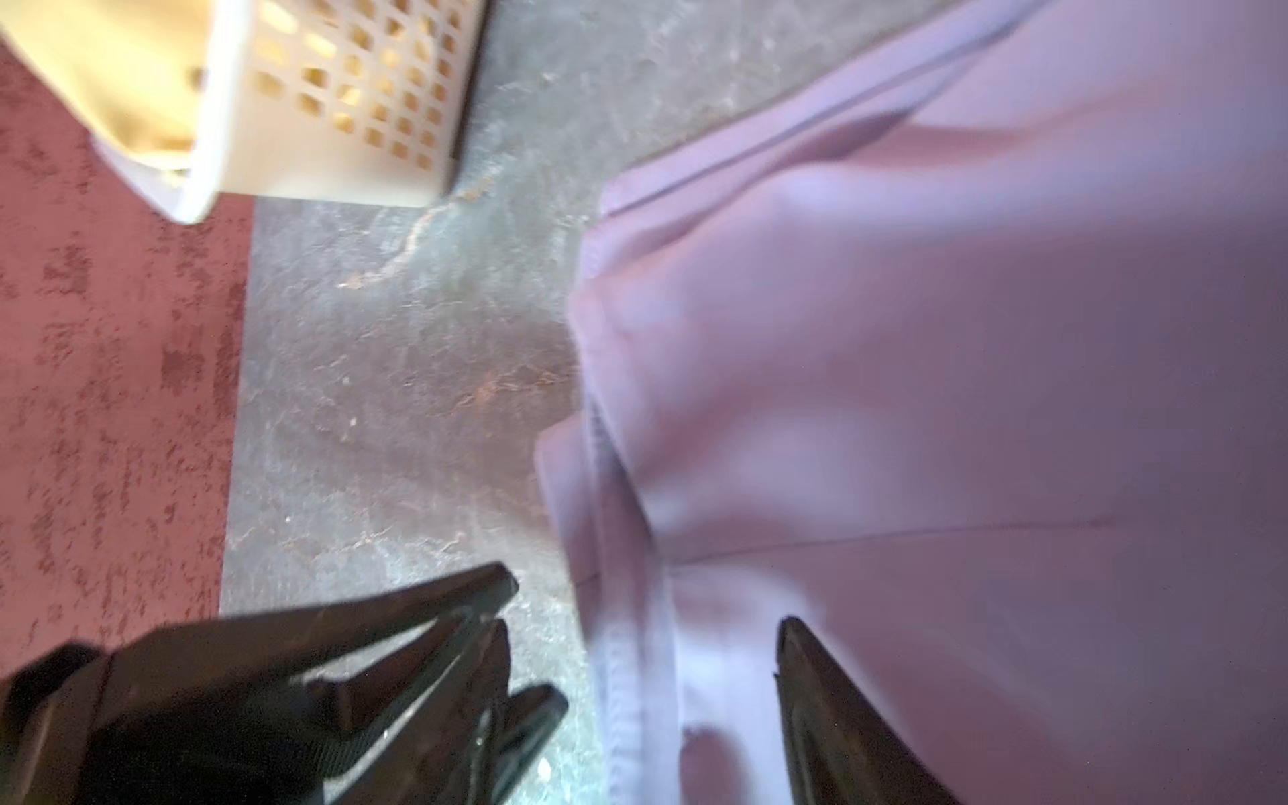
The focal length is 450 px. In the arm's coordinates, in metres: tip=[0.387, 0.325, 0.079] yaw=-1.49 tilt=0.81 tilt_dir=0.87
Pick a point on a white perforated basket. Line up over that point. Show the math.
White perforated basket: pixel (333, 105)
Spot straight below the gripper: (758, 574)
Gap right in the image ≈ -0.144 m
Gap up in the image ≈ 0.164 m
Image right, in the arm's axes = (cos(yaw), sin(yaw)) = (cos(-1.49), sin(-1.49)) = (0.081, -0.997)
Image up, in the arm's axes = (-sin(yaw), cos(yaw)) = (0.997, 0.081)
Move = gap right · image right + gap up · image up = -0.144 · (0.081, -0.997) + 0.164 · (0.997, 0.081) = (0.152, 0.157) m
Goal = tip + move = (0.387, 0.325) + (0.152, 0.157) = (0.539, 0.482) m
Length of the move = √(0.152² + 0.157²) = 0.219 m
Lined up to begin with (within 0.02 m)? 0.219 ≥ 0.02, so no
